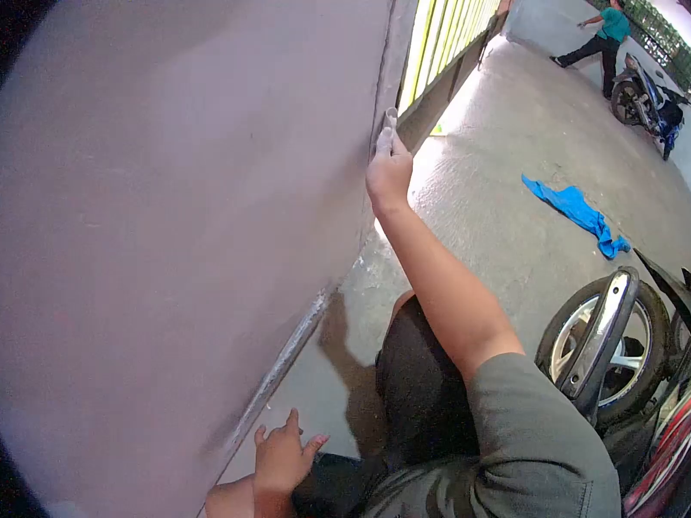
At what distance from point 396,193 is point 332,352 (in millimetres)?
538

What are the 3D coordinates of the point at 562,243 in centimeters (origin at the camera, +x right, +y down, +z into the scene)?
(90.8, -7.2, 84.7)

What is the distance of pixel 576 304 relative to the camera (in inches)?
25.28

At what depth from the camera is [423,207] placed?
90.9 centimetres

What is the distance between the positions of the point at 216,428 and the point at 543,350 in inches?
38.90

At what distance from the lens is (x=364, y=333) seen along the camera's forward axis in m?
0.76

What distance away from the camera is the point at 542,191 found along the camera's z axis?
935mm

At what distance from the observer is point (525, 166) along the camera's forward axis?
0.98 m

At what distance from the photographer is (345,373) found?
71.0 cm

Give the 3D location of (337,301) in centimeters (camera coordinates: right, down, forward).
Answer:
(-2.6, 12.8, 80.7)

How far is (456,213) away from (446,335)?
2.260ft

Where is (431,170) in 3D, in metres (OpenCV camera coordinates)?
(0.329, -0.346, 0.961)

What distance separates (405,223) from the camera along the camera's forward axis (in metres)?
0.34

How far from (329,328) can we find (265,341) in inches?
10.28

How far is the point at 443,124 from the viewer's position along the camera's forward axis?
40.55 inches

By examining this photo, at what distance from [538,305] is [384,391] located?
72.4 centimetres

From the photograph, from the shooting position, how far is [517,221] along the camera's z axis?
0.88 meters

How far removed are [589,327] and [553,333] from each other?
0.972 ft
